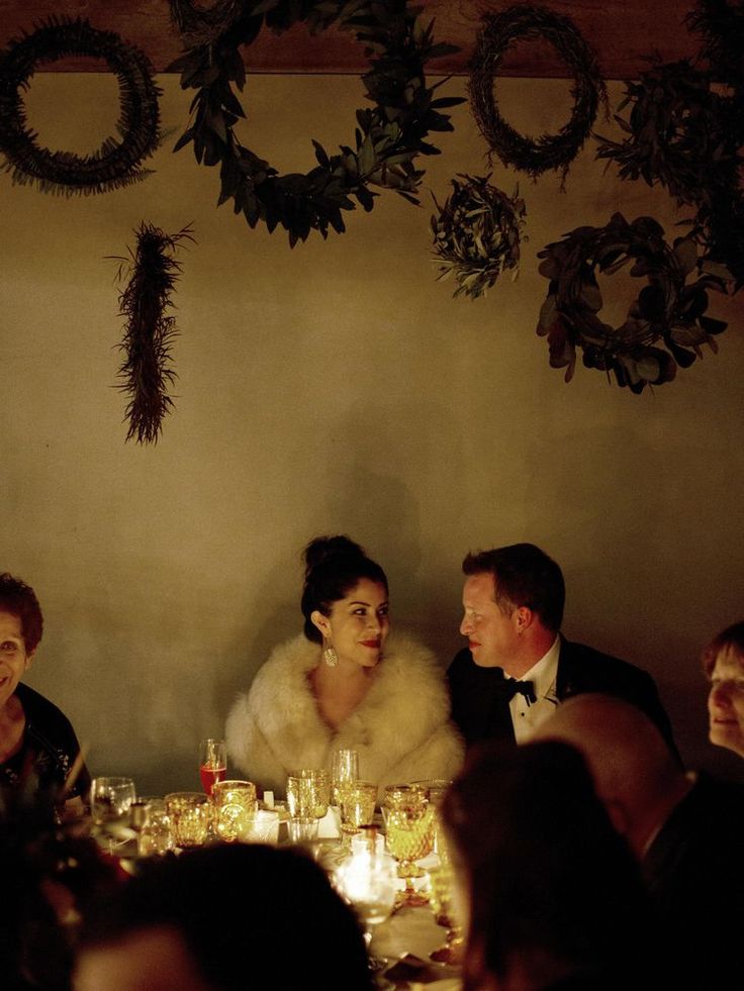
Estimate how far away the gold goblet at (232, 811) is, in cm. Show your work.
Endpoints: (234, 780), (234, 841)
Actual size ≈ 14.2 cm
Size in pixels = 841 - 780 = 61 px
Focal length ≈ 1070 px
Distance from the camera = focal length · actual size / size in pixels = 1070 · 14.2 / 61 = 249.1 cm
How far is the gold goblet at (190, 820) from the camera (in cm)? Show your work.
Endpoints: (184, 792), (184, 847)
Actual size ≈ 12.1 cm
Size in pixels = 847 - 792 = 55 px
Distance from the camera = focal length · actual size / size in pixels = 1070 · 12.1 / 55 = 235.4 cm
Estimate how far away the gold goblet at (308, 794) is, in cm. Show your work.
Endpoints: (308, 769), (308, 819)
Actual size ≈ 11.7 cm
Size in pixels = 819 - 769 = 50 px
Distance from the camera = focal length · actual size / size in pixels = 1070 · 11.7 / 50 = 250.4 cm
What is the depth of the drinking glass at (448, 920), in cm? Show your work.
Endpoints: (444, 863), (446, 965)
Actual size ≈ 20.0 cm
Size in pixels = √((446 - 444)² + (965 - 863)²) = 102 px
Distance from the camera = focal length · actual size / size in pixels = 1070 · 20.0 / 102 = 209.8 cm
